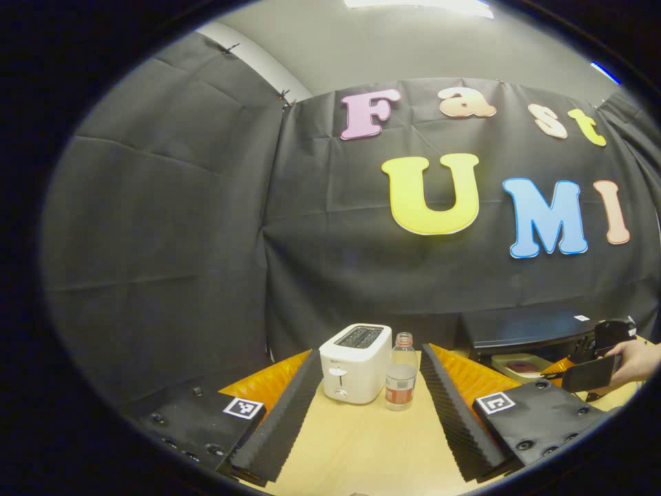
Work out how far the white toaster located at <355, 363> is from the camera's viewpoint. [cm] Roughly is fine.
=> Close to 39 centimeters.
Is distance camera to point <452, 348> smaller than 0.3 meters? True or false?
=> false
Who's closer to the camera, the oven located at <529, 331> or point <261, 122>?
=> The oven located at <529, 331>, I think.
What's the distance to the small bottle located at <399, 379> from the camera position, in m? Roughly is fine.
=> Estimated at 0.35 meters.
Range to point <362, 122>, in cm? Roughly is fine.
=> The camera is 88 centimeters from point <362, 122>.
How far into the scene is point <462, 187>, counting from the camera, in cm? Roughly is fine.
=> 64 centimeters or so.
